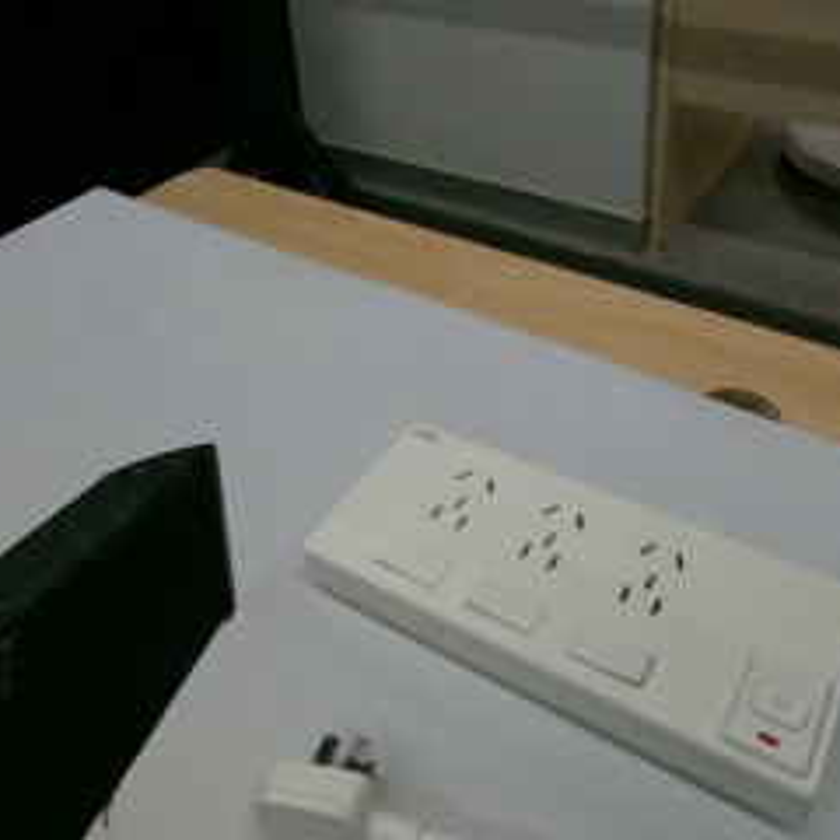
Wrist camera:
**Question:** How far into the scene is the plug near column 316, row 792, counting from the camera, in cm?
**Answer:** 23.6 centimetres.

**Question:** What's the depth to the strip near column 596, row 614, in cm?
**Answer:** 28.5 centimetres.

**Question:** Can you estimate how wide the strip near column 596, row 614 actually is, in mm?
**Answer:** 88 millimetres.

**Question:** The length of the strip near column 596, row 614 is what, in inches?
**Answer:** 8.3 inches.

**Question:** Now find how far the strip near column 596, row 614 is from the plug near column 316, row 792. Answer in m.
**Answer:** 0.113 metres.

